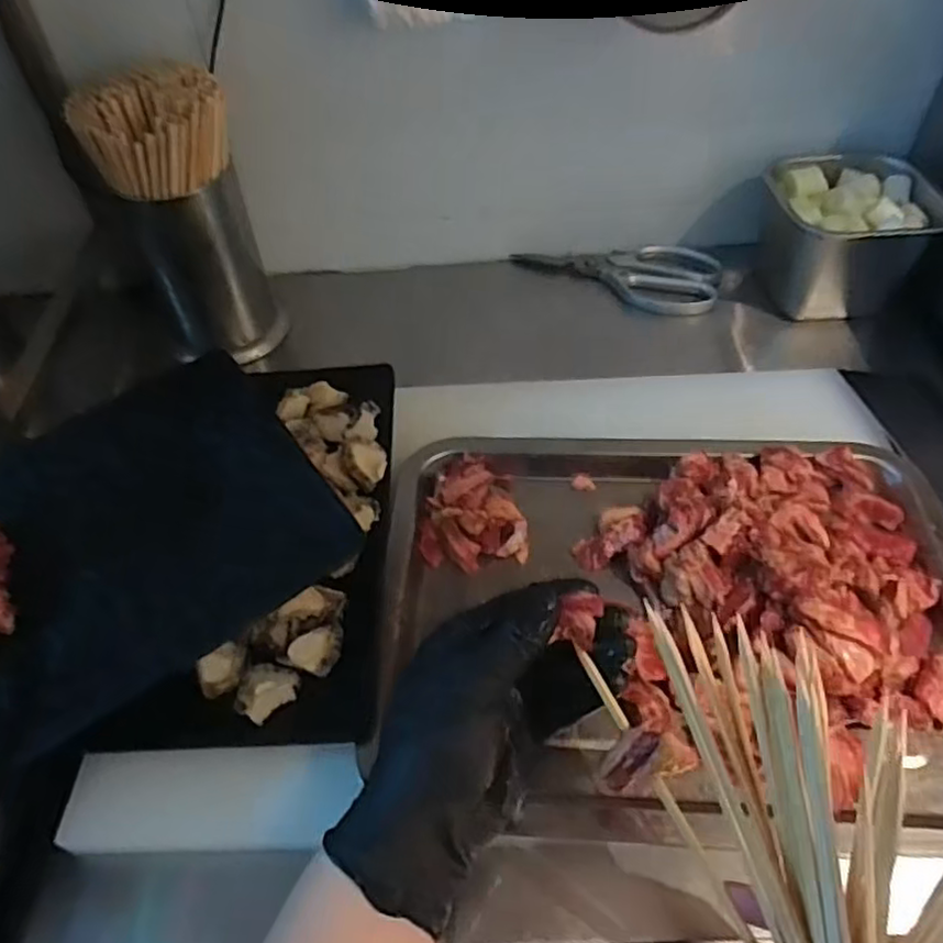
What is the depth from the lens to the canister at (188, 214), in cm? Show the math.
Edges: (120, 72), (272, 352)
Physical size parallel to the image plane ≈ 27.0 cm
Apparent size = √((272 − 120)² + (352 − 72)²) = 319 px
Focal length ≈ 710 px
Depth = focal length × physical size ÷ apparent size = 710 × 27.0 ÷ 319 = 60.1 cm
